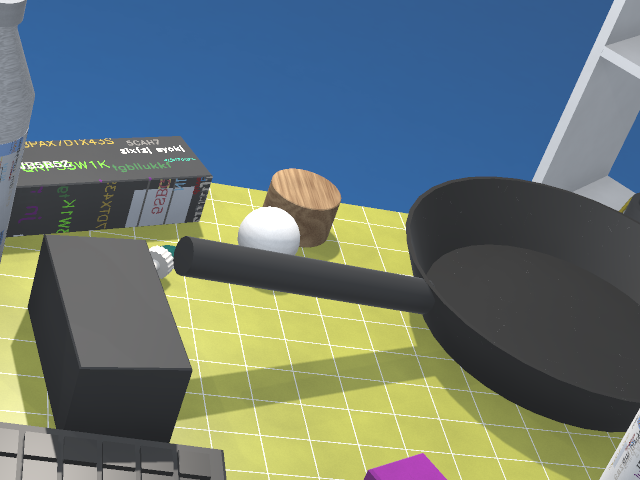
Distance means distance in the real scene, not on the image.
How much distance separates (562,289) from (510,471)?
21.1 centimetres

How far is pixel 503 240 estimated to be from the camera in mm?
956

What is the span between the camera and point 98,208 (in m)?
0.816

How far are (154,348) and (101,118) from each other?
2.002 meters

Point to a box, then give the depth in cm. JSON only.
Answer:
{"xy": [107, 338], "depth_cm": 66.1}

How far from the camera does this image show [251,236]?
2.705ft

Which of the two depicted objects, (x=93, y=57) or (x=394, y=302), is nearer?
(x=394, y=302)

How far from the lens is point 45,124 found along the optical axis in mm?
2532

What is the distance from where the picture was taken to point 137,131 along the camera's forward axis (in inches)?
102.93

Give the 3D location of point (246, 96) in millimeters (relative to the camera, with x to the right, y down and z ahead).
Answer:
(-160, -313, 2877)

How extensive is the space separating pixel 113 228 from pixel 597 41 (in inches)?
50.92

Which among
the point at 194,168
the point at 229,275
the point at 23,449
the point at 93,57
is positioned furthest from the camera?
the point at 93,57

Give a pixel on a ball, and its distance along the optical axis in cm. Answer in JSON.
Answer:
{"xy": [270, 231], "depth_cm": 82.2}

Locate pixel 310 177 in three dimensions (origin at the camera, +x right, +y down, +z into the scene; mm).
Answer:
(-6, -42, 897)

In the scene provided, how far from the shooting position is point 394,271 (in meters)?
0.891

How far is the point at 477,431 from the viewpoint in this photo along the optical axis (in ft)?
2.543

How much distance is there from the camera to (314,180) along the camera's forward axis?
2.937 ft

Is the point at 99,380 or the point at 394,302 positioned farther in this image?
the point at 394,302

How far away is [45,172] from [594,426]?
1.203ft
